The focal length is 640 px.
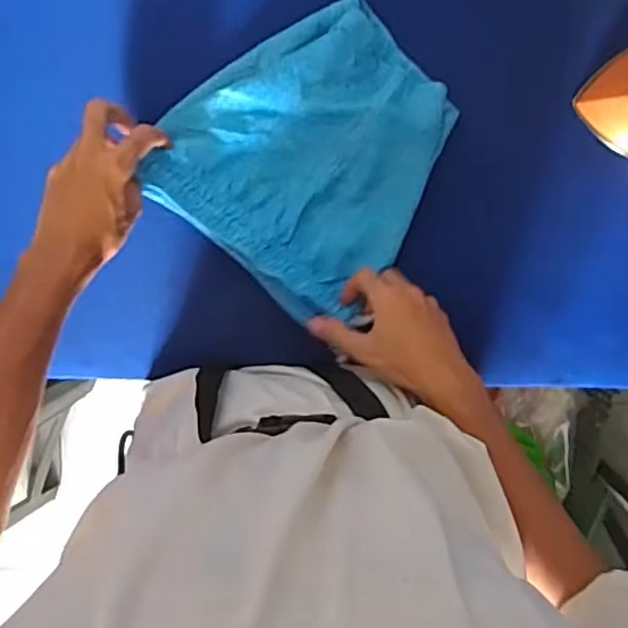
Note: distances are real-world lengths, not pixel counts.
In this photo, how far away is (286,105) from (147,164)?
0.437 ft

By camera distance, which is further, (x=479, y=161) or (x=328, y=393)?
(x=479, y=161)

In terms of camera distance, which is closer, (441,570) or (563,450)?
(441,570)

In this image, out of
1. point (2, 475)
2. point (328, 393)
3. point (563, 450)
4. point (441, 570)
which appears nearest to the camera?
point (441, 570)

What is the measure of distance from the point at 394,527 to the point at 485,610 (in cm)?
6.0

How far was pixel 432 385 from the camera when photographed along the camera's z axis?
1.621ft

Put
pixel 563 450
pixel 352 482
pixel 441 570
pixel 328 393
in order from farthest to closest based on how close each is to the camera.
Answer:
1. pixel 563 450
2. pixel 328 393
3. pixel 352 482
4. pixel 441 570

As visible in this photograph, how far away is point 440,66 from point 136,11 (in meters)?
0.284

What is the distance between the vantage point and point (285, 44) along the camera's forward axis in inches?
22.46

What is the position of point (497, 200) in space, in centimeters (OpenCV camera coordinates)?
(18.9, -11.6, 64.2)

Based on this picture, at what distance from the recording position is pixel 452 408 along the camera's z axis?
1.591ft

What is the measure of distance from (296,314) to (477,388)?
0.579ft

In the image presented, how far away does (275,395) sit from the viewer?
513 millimetres

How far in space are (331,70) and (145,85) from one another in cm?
17.1

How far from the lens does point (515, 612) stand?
26.6cm

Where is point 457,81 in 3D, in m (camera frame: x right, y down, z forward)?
(0.143, -0.230, 0.627)

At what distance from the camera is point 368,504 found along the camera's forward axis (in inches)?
12.84

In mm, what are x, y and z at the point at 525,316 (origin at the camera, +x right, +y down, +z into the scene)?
(219, 2, 645)

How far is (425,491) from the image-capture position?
1.108ft

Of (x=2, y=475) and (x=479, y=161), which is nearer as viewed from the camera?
(x=2, y=475)

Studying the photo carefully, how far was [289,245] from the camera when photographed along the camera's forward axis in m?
0.593

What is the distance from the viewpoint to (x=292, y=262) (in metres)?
0.594

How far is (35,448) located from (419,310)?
3.719 ft
